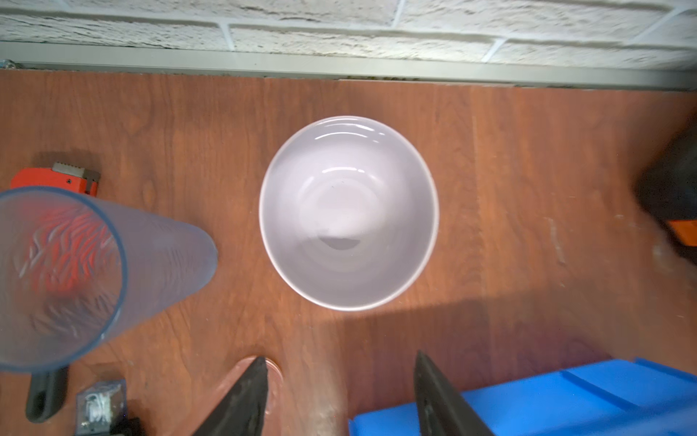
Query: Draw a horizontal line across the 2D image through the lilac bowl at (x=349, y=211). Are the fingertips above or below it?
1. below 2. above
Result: 1. below
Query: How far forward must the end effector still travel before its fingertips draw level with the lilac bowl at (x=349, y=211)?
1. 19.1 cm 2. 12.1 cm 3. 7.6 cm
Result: 1. 19.1 cm
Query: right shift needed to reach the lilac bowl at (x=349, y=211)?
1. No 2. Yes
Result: 2. Yes
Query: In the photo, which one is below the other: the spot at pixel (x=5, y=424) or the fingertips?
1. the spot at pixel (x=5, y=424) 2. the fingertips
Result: 1. the spot at pixel (x=5, y=424)
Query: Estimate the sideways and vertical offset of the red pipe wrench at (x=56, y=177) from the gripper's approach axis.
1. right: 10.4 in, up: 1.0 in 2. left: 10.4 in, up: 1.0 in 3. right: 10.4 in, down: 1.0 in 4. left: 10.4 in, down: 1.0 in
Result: 2. left: 10.4 in, up: 1.0 in
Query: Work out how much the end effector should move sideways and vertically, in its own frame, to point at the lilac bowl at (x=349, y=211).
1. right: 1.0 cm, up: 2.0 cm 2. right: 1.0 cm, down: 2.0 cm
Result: 2. right: 1.0 cm, down: 2.0 cm
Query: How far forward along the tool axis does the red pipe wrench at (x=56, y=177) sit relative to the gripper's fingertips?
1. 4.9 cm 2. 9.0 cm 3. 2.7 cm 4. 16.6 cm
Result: 4. 16.6 cm
